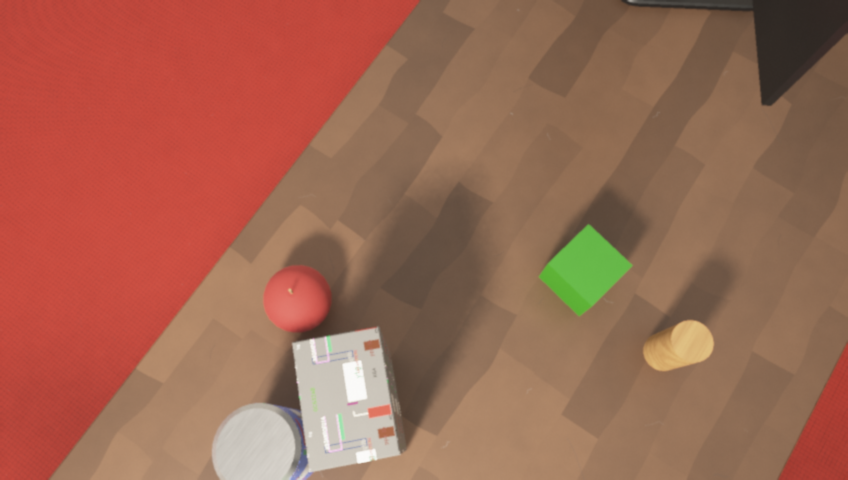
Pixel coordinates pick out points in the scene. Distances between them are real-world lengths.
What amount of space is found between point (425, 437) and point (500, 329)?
0.396 feet

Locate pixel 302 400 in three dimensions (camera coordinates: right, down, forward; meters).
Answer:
(-0.084, 0.111, 0.477)

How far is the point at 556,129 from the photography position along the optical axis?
0.708 m

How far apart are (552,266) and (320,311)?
21.0 cm

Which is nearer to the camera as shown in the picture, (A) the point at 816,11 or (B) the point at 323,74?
(A) the point at 816,11

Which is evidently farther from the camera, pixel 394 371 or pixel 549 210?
pixel 549 210

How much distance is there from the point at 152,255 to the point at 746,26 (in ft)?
4.494

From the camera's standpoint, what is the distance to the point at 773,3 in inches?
21.66

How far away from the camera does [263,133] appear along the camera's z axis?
1.732 m

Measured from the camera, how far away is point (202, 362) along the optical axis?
25.39 inches

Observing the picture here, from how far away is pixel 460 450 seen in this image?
623 mm

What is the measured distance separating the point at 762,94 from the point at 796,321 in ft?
0.751

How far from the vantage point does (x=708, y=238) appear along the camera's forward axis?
0.676m

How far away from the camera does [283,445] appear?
19.97 inches

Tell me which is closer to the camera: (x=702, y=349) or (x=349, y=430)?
(x=349, y=430)

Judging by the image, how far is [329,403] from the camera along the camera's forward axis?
47.6 cm

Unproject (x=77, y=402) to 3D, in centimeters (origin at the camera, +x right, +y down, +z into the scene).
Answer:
(-77.8, 36.5, 155.5)
